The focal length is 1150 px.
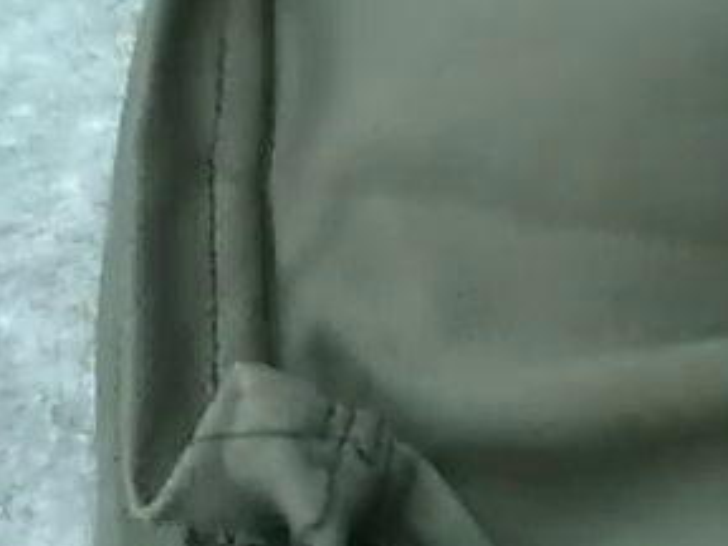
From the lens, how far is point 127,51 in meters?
0.156

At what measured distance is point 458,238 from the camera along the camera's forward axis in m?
0.135

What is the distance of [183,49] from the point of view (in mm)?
140

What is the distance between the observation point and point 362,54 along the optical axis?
14.0 cm

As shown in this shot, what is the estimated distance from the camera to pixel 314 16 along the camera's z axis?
143mm

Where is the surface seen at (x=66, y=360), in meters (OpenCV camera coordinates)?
(-0.039, 0.012, 0.152)

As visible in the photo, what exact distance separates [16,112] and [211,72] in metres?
0.031

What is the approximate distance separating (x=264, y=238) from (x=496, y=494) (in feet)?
0.136

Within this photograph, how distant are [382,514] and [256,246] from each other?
3.6 cm

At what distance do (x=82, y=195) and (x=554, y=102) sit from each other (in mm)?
63

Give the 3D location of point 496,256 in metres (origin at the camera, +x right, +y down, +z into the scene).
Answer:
(0.015, -0.002, 0.134)

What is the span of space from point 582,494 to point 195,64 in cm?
6.8

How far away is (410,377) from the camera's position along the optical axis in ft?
0.430

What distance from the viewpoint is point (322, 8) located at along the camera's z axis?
0.468ft

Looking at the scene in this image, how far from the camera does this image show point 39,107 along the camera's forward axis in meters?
0.156

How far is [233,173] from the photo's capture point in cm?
14.0

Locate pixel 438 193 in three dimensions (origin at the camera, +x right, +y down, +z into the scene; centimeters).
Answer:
(0.9, -0.9, 13.6)

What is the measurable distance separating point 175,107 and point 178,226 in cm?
1.4
